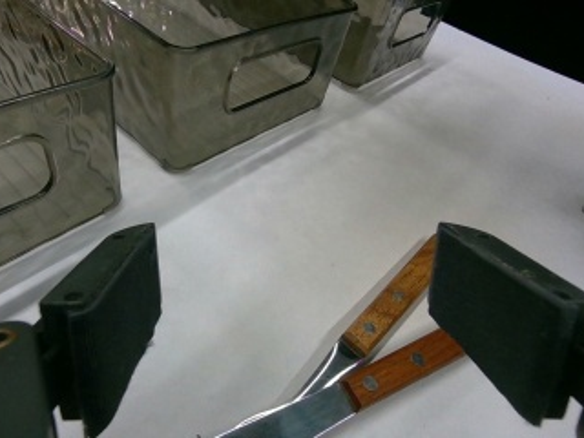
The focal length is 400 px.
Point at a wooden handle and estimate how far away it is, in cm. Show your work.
Pixel: (400, 296)
Edges: (387, 287), (410, 308)
Apparent size = √((410 − 387)² + (308 − 287)²) = 31 px
Real size ≈ 1.4 cm
Depth = focal length × real size ÷ apparent size = 400 × 1.4 ÷ 31 = 18.1 cm
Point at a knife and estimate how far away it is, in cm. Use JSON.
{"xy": [303, 418], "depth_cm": 14.5}
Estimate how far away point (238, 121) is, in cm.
24.2
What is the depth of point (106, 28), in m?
0.205
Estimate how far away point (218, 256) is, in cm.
19.9
